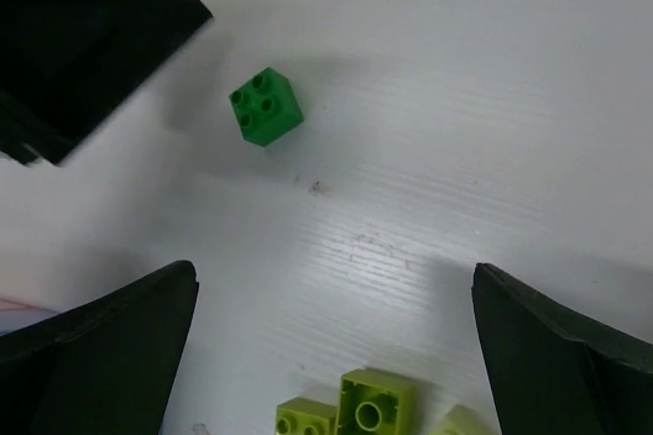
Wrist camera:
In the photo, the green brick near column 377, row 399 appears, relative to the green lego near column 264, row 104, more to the right.
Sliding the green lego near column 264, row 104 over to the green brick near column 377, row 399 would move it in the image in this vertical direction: down.
